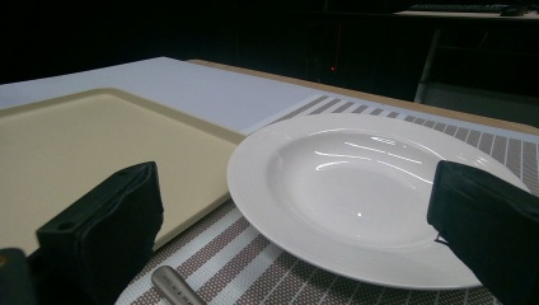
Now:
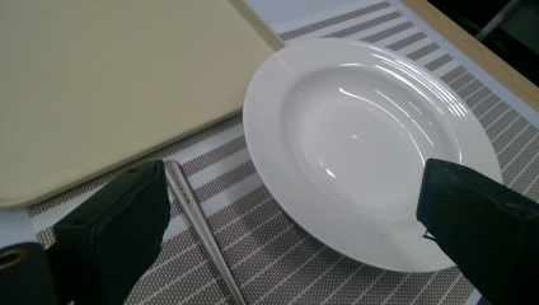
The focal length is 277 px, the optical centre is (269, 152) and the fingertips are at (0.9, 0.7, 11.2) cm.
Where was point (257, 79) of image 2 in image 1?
[233, 159]
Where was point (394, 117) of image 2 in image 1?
[374, 160]
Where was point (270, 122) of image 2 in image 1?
[259, 190]
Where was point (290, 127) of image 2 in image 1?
[281, 194]
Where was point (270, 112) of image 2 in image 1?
[255, 182]
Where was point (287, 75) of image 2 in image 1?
[262, 152]
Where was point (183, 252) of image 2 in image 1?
out of view
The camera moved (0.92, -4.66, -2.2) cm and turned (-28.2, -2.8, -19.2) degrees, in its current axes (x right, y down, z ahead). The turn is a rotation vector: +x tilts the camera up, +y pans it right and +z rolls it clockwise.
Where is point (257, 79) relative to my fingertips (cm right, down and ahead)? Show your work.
Match in image 1: (233, 159)
Lens distortion: small
Without the rotation = (233, 159) rotated by (28.2, 2.8, 19.2) degrees = (268, 3)
Shift in y = 3 - 79 = -76 px
Pixels from centre = 3 - 152 = -149 px
Depth = (focal length × move down - pixels from centre × move ahead) / shift = (277 × (-4.66) - (-149) × (-2.2)) / (-76) = (-1290.82 - 327.8) / (-76) = -1618.62 / (-76) = 21.3 cm
Right of the camera = (x - centre x) × depth / focal length = (257 - 269) × 21.3 / 277 = -0.9 cm
Down from the camera = (y - centre y) × depth / focal length = (79 - 152) × 21.3 / 277 = -5.6 cm
Offset = (right, down, depth) - fingertips = (-0.9, -5.6, 21.3) - (0.9, 0.7, 11.2) = (-1.8, -6.3, 10.1) cm
Between the fingers? no
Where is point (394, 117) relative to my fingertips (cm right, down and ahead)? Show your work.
Match in image 1: (374, 160)
Lens distortion: small
Without the rotation = (374, 160) rotated by (28.2, 2.8, 19.2) degrees = (414, 58)
Shift in y = 58 - 117 = -59 px
Pixels from centre = 58 - 152 = -94 px
Depth = (focal length × move down - pixels from centre × move ahead) / shift = (277 × (-4.66) - (-94) × (-2.2)) / (-59) = (-1290.82 - 206.8) / (-59) = -1497.62 / (-59) = 25.4 cm
Right of the camera = (x - centre x) × depth / focal length = (394 - 269) × 25.4 / 277 = 11.5 cm
Down from the camera = (y - centre y) × depth / focal length = (117 - 152) × 25.4 / 277 = -3.2 cm
Offset = (right, down, depth) - fingertips = (11.5, -3.2, 25.4) - (0.9, 0.7, 11.2) = (10.6, -3.9, 14.2) cm
Between the fingers? no
